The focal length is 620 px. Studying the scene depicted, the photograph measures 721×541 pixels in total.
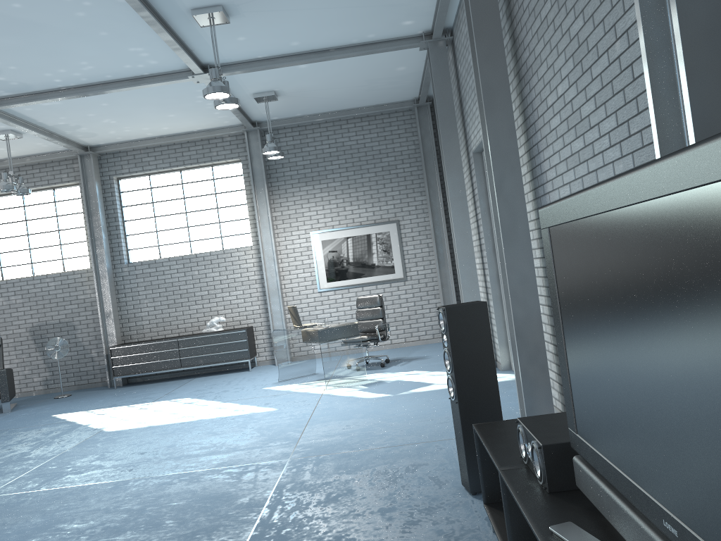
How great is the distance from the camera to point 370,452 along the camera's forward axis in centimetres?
452

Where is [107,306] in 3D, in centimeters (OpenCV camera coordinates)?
(-420, 59, 1036)

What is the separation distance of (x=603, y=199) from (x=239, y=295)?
950 centimetres

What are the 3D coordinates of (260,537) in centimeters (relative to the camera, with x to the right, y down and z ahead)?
(-52, 139, 324)

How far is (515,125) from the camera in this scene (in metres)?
4.45

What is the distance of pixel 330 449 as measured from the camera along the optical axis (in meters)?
4.76

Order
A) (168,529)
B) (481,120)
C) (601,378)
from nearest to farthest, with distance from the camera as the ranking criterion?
1. (601,378)
2. (168,529)
3. (481,120)

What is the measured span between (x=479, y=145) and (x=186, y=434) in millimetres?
4175

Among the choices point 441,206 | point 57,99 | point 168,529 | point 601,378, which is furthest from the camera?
point 441,206

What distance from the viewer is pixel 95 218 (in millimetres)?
10376

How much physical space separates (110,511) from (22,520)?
0.59m

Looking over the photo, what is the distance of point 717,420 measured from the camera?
3.30 ft

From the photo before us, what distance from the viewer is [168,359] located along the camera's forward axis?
9989 mm

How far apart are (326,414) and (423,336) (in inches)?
181

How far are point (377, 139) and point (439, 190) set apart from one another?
4.51ft

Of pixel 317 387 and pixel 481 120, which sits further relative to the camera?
pixel 317 387

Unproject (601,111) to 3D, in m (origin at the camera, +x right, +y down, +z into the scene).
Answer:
(1.19, -0.78, 3.07)

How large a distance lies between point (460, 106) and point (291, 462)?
15.5ft

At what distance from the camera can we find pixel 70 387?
10.6m

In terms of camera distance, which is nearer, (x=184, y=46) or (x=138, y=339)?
(x=184, y=46)

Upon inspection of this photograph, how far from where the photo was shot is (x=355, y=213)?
10.4m

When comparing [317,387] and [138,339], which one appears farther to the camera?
[138,339]

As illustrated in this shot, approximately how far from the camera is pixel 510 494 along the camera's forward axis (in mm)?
2311
